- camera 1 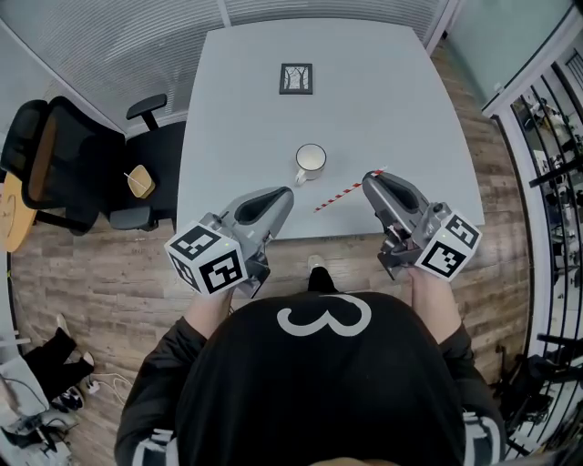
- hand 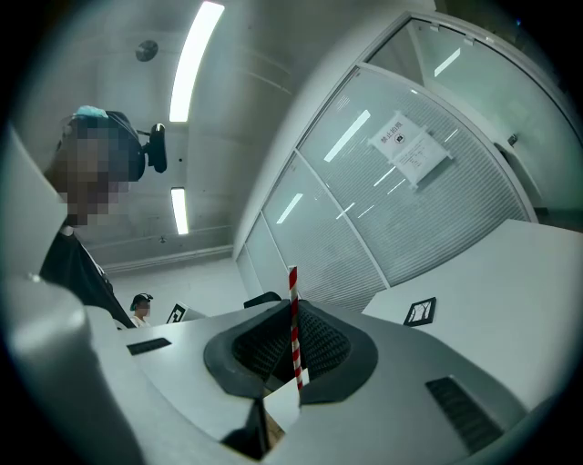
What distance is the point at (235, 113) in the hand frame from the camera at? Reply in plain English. It's 1.69 m away.
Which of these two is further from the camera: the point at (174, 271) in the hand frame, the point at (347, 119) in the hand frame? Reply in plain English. The more distant is the point at (174, 271) in the hand frame.
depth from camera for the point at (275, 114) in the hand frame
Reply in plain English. 1.64 m from the camera.
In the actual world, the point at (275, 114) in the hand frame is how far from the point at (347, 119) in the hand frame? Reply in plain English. Best guess: 1.25 m.
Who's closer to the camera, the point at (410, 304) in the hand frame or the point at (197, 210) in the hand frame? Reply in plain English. Going with the point at (410, 304) in the hand frame.
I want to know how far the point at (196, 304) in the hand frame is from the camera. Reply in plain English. About 2.62 m from the camera.
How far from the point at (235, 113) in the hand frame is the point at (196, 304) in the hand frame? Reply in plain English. Straight line: 3.98 m.
